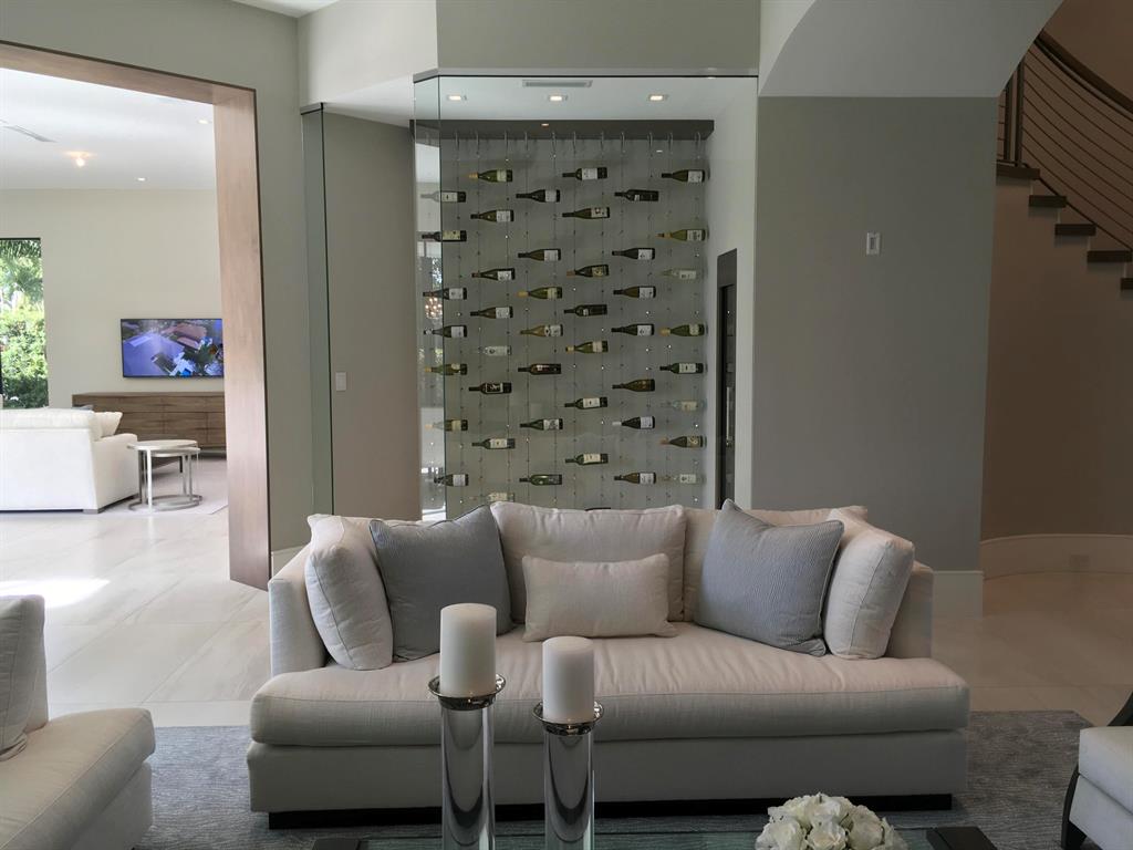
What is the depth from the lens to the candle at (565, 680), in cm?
186.1
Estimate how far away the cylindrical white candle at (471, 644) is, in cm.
176.8
